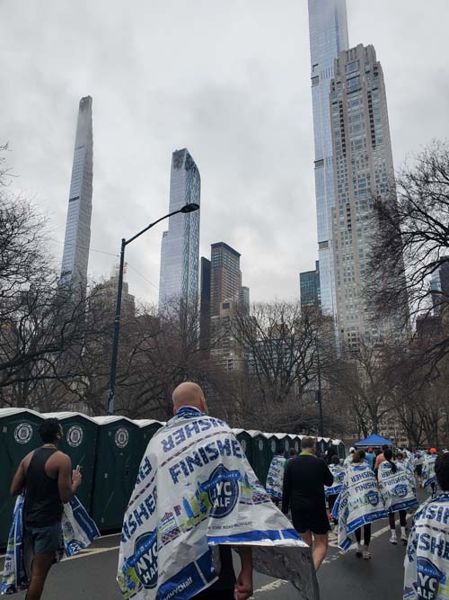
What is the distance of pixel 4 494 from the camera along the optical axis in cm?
871

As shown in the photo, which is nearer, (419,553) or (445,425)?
(419,553)

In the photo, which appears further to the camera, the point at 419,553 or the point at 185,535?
the point at 419,553

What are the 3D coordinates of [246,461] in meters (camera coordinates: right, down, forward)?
(0.13, 0.93, 2.69)

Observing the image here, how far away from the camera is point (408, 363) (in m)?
18.5

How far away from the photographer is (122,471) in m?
11.4

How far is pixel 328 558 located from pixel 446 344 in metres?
12.3

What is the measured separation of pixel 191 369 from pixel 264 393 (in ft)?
50.2

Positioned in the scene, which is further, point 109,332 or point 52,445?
point 109,332

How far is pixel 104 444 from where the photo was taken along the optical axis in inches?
438

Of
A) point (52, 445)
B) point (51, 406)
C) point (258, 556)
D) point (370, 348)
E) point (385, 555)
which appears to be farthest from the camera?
point (370, 348)

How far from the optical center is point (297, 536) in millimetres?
2529

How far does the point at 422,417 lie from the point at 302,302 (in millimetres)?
21579

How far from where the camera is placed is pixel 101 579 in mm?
6293

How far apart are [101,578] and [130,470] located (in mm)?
5393

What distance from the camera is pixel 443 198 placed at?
1745 cm

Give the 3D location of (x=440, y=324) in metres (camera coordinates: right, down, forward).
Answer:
(8.89, 1.00, 19.08)

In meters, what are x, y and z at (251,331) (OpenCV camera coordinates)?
(2.54, 2.91, 42.94)

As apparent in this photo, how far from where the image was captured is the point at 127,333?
26.0 meters

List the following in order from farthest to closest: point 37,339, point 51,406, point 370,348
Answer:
point 370,348, point 51,406, point 37,339

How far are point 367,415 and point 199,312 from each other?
4681cm

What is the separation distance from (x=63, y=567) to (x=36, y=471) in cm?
357

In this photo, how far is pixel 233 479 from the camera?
255 cm
